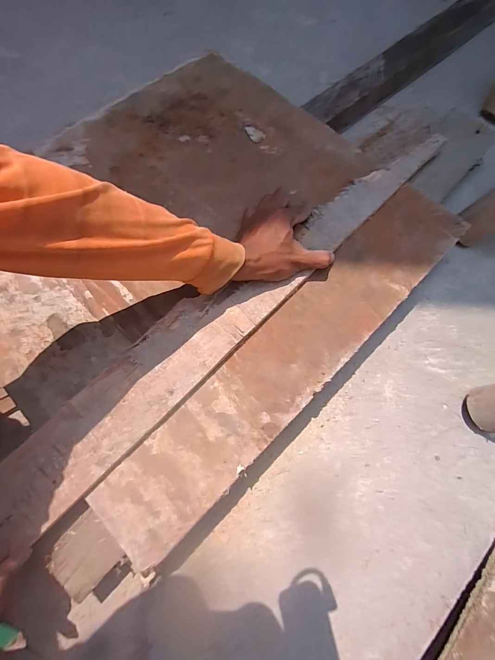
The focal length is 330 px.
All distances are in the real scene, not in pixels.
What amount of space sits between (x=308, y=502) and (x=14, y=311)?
0.426m

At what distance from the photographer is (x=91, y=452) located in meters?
0.334

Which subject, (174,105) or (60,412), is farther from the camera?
(174,105)

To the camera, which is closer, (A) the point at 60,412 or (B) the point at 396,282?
(A) the point at 60,412

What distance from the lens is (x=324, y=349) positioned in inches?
15.64

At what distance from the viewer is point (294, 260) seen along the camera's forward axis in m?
0.398

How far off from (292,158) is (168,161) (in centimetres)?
19.0

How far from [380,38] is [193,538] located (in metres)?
1.014

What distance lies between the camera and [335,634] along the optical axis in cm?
34.7

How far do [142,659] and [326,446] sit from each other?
293mm

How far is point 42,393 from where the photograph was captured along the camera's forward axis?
0.362 metres

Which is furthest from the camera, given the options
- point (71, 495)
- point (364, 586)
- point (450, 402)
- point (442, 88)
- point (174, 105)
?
point (442, 88)

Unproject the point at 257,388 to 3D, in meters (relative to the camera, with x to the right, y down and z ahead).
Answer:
(0.011, 0.068, 0.376)

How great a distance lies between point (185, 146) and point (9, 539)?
1.757ft

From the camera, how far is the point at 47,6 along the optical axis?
74.2cm

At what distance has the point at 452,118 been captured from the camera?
1.830ft

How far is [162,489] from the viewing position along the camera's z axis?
13.14 inches

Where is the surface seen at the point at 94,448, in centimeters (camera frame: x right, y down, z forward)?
(-15.8, 12.2, 33.6)

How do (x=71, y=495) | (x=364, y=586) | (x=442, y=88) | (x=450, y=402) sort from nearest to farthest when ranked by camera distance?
(x=71, y=495)
(x=364, y=586)
(x=450, y=402)
(x=442, y=88)

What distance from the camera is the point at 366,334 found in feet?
1.331

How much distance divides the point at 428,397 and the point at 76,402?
444mm

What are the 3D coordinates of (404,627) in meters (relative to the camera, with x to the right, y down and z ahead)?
(0.170, 0.322, 0.352)

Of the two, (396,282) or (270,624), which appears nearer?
(270,624)
